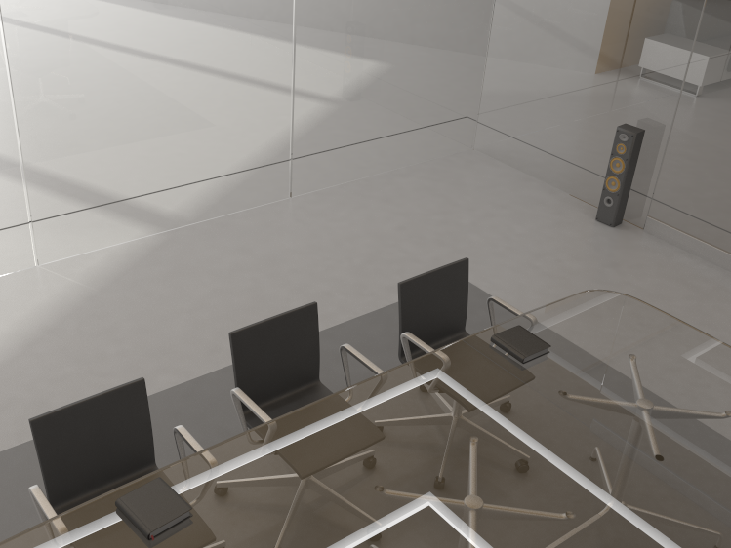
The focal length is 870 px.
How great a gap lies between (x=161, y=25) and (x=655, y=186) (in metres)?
3.45

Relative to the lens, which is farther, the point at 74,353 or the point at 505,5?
the point at 505,5

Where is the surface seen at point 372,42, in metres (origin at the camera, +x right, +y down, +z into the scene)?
(0.05, -1.63, 6.14)

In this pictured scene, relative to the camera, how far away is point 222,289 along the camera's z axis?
16.9 feet

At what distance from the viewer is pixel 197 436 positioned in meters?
3.99

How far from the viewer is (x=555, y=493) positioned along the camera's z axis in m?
2.83

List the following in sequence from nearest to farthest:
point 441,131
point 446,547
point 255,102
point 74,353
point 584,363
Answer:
point 446,547 < point 584,363 < point 74,353 < point 255,102 < point 441,131

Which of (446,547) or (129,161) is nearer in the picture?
(446,547)

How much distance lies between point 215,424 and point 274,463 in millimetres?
1294

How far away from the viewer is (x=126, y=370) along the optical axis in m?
4.40

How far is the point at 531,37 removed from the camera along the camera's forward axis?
6.54m

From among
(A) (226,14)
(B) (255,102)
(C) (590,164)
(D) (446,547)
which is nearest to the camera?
(D) (446,547)

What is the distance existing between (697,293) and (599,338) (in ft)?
7.08

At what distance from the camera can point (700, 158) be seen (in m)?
5.72

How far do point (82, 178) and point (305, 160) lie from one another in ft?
5.51

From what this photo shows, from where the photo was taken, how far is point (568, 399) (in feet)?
10.7

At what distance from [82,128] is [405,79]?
2.52 metres

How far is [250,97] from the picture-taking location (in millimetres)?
5681

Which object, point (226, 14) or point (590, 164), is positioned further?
point (590, 164)

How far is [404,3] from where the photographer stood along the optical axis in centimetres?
617

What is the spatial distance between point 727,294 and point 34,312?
417 cm

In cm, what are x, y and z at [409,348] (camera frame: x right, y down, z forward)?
(19, 32, 376)

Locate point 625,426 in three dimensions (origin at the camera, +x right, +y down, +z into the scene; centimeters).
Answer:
(94, 55, 315)
